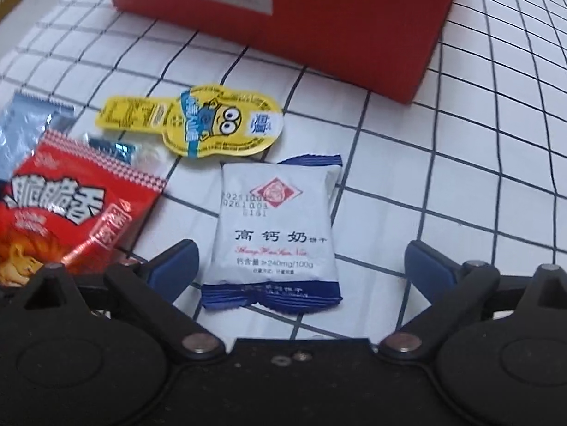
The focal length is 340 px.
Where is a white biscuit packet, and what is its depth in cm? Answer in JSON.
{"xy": [276, 233], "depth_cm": 15.5}
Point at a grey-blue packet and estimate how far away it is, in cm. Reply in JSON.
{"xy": [15, 136], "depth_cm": 17.0}
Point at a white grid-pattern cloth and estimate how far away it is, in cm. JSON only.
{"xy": [518, 173], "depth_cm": 19.3}
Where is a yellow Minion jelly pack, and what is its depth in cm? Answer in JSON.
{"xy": [205, 122], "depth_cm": 19.4}
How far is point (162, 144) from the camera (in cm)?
19.6
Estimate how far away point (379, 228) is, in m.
0.17
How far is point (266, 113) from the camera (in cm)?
19.7
